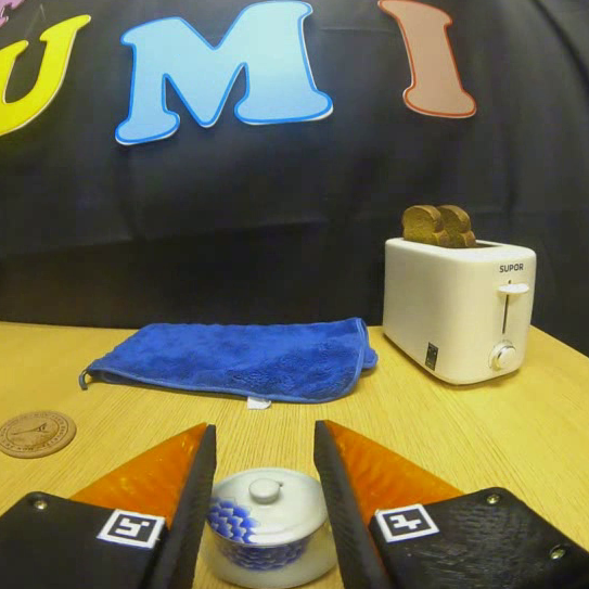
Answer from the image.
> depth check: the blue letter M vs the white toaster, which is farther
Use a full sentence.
Between the white toaster and the blue letter M, the one that lies farther from the camera is the blue letter M.
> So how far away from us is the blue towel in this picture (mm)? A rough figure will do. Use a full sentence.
From the look of it, the blue towel is 381 mm from the camera.
